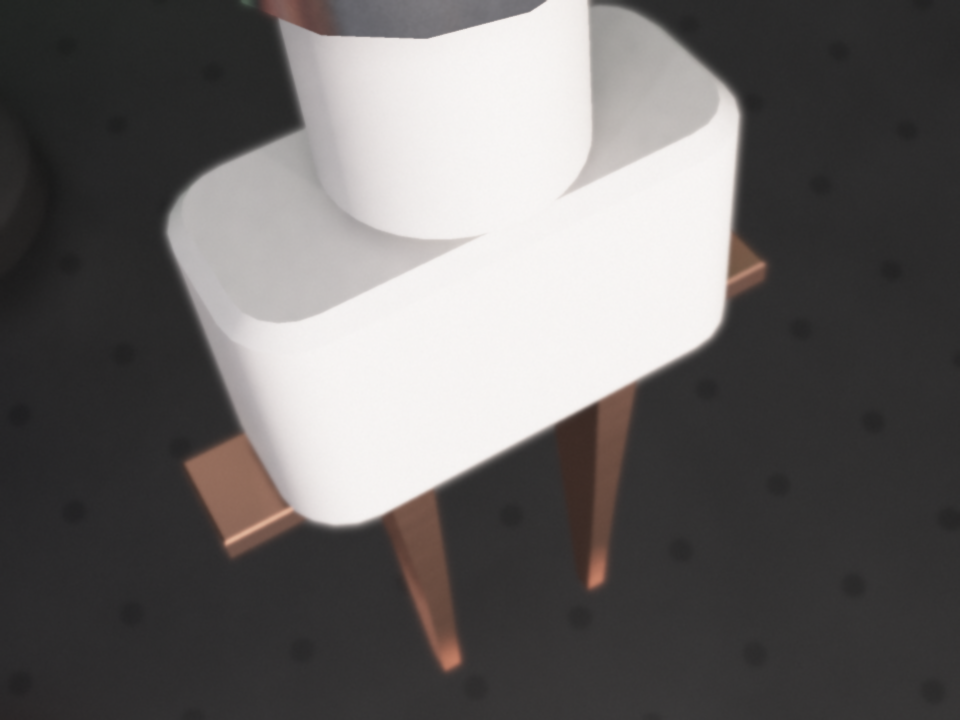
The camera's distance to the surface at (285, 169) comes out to 229 millimeters.
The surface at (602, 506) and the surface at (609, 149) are 123 millimeters apart.
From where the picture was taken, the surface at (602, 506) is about 326 millimeters away.
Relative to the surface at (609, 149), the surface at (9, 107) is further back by 339 millimeters.
